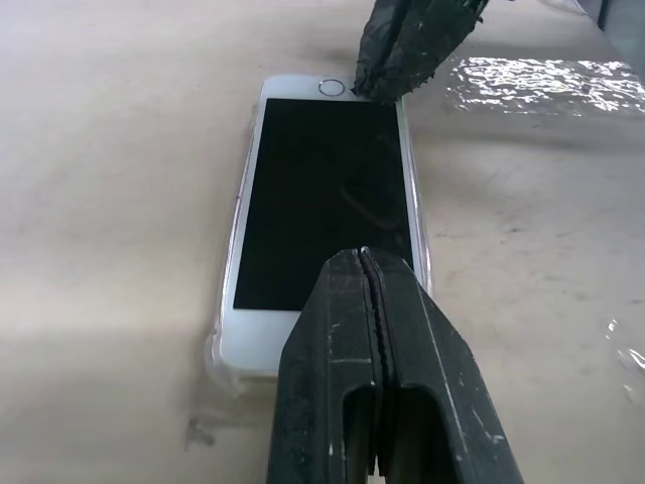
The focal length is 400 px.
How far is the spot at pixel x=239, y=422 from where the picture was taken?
approximately 96 millimetres
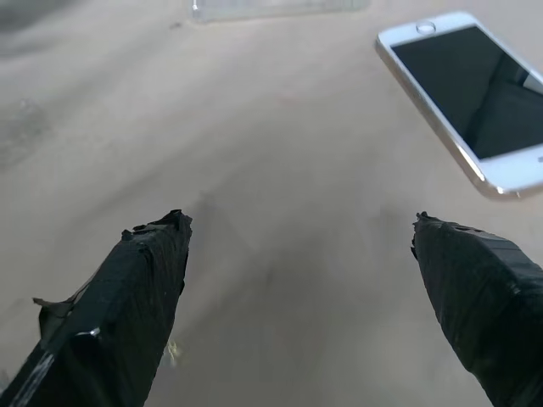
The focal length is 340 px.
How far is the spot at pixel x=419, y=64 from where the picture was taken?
approximately 172 millimetres
